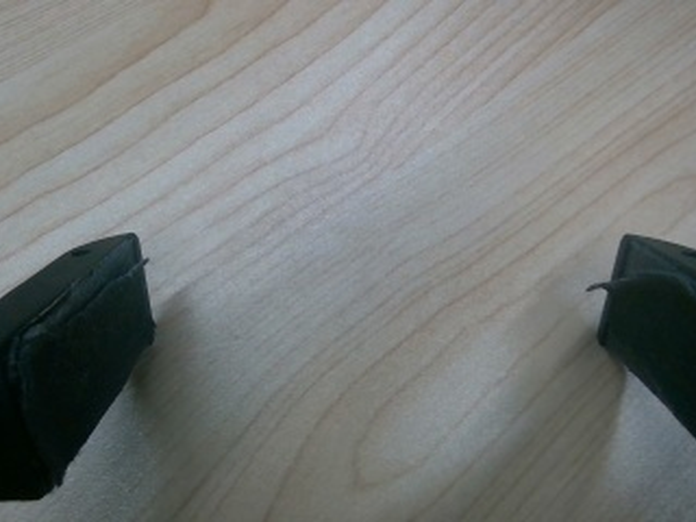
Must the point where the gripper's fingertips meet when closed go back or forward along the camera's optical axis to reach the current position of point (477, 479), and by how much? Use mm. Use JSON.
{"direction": "back", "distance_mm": 25}

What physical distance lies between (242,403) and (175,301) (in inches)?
1.03

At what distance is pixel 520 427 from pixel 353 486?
34mm

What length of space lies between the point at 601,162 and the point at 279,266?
0.08m

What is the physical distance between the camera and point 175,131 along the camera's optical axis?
115 millimetres

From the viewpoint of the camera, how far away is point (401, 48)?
0.13 metres

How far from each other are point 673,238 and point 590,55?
0.181 feet

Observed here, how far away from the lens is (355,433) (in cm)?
9.0

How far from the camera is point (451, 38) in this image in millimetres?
130

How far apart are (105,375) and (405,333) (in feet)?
0.18

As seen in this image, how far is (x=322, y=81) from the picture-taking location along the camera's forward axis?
0.401 ft

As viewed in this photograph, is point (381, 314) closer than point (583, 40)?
Yes

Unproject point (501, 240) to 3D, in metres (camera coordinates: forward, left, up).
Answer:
(0.107, -0.034, 0.005)

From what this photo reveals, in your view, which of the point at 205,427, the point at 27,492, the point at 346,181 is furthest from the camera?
the point at 346,181

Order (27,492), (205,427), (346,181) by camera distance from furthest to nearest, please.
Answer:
1. (346,181)
2. (205,427)
3. (27,492)

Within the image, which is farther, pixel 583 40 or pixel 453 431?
pixel 583 40

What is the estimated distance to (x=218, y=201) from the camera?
0.11m

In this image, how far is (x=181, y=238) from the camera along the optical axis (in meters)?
0.10

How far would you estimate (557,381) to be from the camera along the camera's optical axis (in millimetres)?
95

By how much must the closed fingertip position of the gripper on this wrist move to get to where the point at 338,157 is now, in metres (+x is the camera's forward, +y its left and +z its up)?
(0.001, 0.010, 0.031)

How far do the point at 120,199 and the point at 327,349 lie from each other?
59 millimetres

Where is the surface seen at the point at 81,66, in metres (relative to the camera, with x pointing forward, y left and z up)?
(0.122, 0.071, 0.052)

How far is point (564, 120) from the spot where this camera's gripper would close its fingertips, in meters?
0.06

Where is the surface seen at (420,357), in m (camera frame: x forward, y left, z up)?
(0.096, -0.015, -0.020)

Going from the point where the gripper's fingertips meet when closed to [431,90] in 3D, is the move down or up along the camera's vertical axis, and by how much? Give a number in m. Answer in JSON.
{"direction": "up", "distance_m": 0.051}

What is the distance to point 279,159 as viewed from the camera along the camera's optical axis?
0.11 metres
